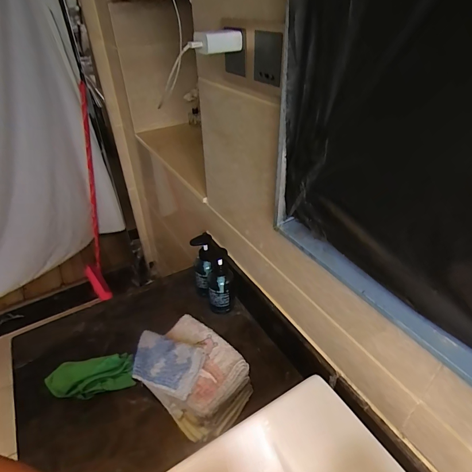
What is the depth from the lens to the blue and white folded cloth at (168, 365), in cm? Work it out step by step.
Edge pixels: (136, 352), (197, 376)
True size across the view ≈ 11.5 cm
Size in the image = √((197 − 136)² + (376 − 352)²) = 66 px
Focal length ≈ 320 px
Distance from the camera = focal length × true size ÷ size in the image = 320 × 11.5 ÷ 66 = 55.8 cm
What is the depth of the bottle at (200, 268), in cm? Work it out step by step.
Edge pixels: (202, 233), (203, 296)
True size across the view ≈ 15.4 cm
Size in the image = √((203 − 202)² + (296 − 233)²) = 63 px
Distance from the camera = focal length × true size ÷ size in the image = 320 × 15.4 ÷ 63 = 78.2 cm
